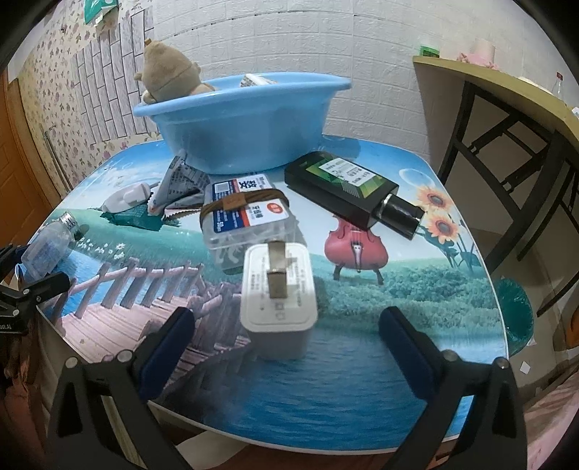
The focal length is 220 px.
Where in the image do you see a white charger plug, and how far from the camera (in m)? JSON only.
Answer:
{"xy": [278, 307], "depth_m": 0.081}

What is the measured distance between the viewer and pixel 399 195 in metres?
0.198

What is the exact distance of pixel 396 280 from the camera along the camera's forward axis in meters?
0.131

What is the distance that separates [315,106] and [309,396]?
217mm

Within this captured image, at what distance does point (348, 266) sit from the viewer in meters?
0.140

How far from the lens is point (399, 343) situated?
3.17 inches

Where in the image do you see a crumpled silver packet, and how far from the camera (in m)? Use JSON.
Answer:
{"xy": [184, 180], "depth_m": 0.163}

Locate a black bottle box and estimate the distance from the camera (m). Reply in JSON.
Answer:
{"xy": [347, 188], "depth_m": 0.163}

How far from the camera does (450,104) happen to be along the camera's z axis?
484mm

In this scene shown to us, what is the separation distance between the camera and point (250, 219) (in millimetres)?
122

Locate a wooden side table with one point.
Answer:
[507, 108]

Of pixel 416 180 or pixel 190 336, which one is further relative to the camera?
pixel 416 180

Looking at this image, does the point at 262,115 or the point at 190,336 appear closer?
the point at 190,336

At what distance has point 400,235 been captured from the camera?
0.520ft

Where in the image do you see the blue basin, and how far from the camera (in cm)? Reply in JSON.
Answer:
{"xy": [238, 122], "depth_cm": 15.6}

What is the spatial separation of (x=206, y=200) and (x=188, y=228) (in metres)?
0.035

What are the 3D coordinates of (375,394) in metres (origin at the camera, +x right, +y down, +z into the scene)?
(0.043, 0.074, 0.084)

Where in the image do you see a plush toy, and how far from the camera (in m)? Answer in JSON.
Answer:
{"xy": [168, 72], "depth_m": 0.116}

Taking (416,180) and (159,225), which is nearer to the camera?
(159,225)

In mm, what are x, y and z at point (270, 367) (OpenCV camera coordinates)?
(-8, 60, 97)

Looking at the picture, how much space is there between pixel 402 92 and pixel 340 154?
0.546 metres

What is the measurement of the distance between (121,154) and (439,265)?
534mm

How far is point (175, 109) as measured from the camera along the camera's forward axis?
12.4 cm
